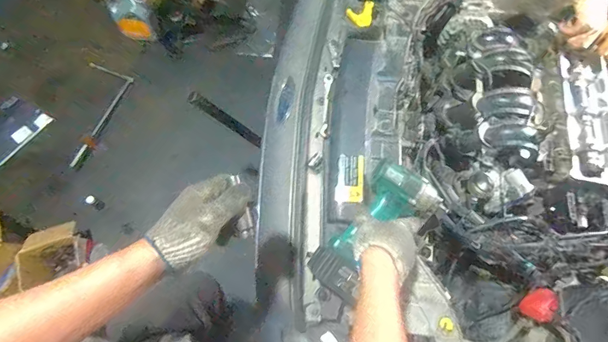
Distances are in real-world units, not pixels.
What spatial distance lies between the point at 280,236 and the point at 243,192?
0.282 meters

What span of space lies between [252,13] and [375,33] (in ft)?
4.201

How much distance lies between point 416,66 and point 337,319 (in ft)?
1.781

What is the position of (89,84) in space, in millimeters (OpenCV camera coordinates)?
(-1012, -406, 1796)

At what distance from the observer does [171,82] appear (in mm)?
1932

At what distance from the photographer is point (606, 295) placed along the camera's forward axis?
67.5cm

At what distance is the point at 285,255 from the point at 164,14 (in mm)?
1524

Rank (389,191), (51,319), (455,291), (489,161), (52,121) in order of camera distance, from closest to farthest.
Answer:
(51,319)
(389,191)
(489,161)
(455,291)
(52,121)

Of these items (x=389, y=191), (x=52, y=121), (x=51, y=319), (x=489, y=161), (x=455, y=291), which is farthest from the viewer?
(x=52, y=121)

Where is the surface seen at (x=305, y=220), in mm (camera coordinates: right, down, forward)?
(4, 92, 709)

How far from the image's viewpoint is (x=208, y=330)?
917 millimetres

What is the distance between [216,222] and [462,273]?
0.871 m

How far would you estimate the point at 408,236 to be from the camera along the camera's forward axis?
0.566 metres

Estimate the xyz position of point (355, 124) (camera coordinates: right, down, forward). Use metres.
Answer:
(0.103, -0.093, 0.766)

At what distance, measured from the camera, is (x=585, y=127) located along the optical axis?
2.750 feet

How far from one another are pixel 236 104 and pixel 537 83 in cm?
142.2

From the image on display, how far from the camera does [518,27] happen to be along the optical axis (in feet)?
3.792

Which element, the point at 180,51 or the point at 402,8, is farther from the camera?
the point at 180,51

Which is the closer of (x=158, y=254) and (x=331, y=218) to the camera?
(x=158, y=254)

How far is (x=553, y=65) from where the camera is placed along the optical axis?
939 millimetres

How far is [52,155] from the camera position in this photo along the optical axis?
5.597 feet

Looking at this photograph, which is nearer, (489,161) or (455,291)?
(489,161)

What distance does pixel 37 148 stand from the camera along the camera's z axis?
1709 mm
